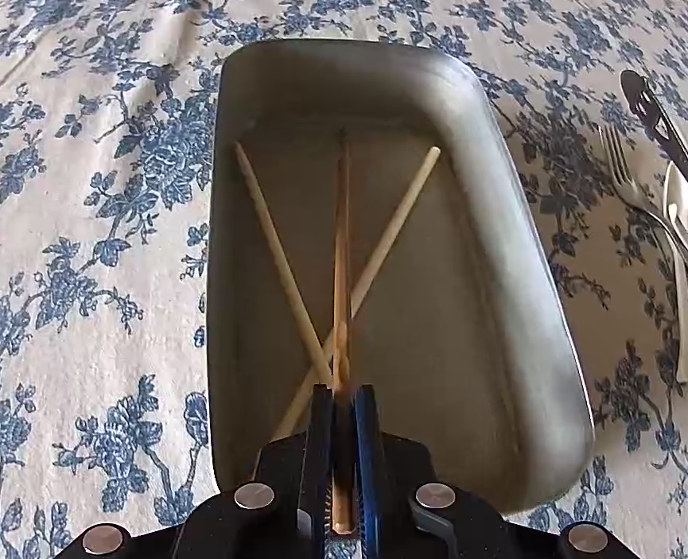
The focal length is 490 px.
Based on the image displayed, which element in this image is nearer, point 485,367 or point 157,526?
point 157,526

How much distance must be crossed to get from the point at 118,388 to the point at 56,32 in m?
0.28

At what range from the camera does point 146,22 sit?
11.55 inches

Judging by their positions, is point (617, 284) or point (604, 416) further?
point (617, 284)

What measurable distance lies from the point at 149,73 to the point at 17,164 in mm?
97

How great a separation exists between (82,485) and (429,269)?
0.18 m

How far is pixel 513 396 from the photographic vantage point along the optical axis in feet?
0.65

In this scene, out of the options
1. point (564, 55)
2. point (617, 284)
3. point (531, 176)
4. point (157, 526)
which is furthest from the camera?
point (564, 55)

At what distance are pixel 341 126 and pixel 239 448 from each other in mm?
173

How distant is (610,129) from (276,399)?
0.29 m

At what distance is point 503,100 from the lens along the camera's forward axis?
0.30 meters

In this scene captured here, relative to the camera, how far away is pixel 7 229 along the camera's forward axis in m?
0.21

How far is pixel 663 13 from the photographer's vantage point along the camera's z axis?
46.2cm

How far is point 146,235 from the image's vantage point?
0.22m

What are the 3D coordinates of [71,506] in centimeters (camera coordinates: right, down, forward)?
(-10.7, 8.9, 15.5)

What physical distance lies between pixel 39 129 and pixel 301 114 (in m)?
0.16

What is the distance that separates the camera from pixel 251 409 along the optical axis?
0.18m

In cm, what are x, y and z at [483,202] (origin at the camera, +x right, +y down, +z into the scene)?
(6.6, -3.6, 22.3)

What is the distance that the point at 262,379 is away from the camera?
0.625ft

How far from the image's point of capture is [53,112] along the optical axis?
245 mm

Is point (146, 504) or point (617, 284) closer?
point (146, 504)

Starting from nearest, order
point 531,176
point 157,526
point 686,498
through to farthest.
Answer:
point 157,526
point 686,498
point 531,176

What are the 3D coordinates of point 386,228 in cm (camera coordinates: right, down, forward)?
(2.0, -2.4, 23.3)
